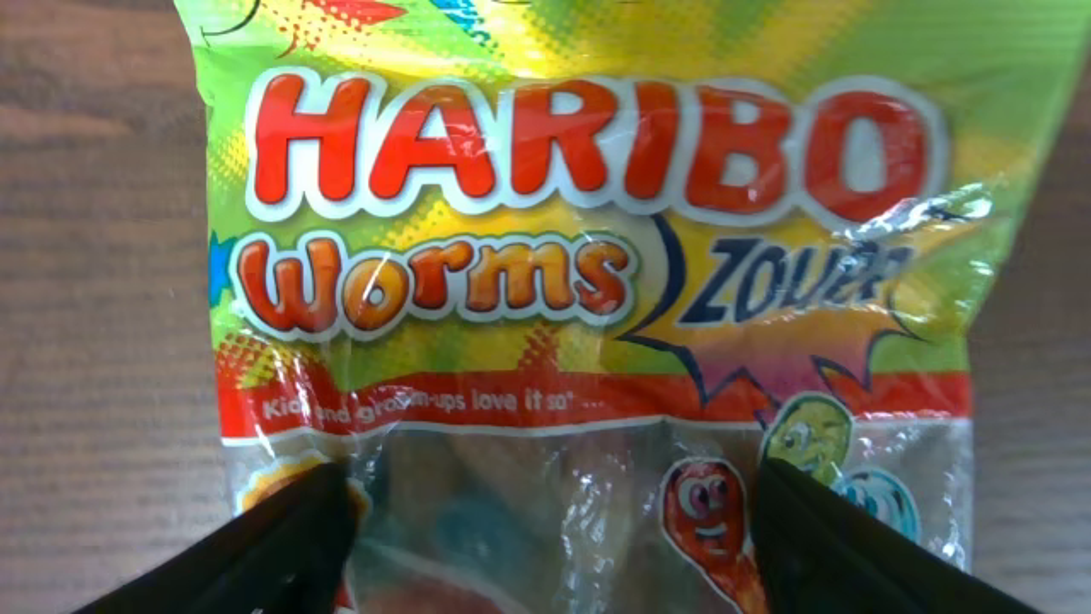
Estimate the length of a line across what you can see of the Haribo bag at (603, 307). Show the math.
Physical size ~ 13.5 cm
Edges: (210, 307), (977, 307)
Size in the image = 977 - 210 = 767 px
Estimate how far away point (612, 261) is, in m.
0.089
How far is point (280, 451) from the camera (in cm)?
8.6
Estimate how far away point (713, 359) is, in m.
0.092
